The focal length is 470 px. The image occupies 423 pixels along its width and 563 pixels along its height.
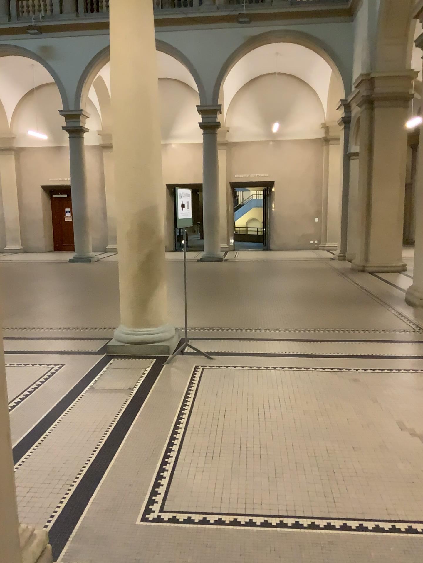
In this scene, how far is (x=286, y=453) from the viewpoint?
9.94 feet

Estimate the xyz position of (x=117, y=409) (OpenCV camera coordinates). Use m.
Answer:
(-0.75, 1.07, 3.73)

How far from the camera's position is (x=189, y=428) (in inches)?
133

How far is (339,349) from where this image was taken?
5.00 meters

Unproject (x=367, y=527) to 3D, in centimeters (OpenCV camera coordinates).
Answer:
(78, 125, 231)

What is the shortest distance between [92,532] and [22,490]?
0.59m

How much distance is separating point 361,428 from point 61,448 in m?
2.08

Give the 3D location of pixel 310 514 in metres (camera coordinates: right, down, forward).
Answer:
(0.52, 1.24, 2.41)

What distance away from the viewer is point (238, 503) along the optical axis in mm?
2514

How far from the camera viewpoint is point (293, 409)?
12.1 feet

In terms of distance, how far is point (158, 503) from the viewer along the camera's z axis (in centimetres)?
252

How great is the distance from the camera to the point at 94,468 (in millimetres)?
2875

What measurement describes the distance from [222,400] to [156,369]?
1.00m

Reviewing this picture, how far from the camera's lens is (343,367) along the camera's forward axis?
459 centimetres

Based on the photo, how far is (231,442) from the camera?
3.19m
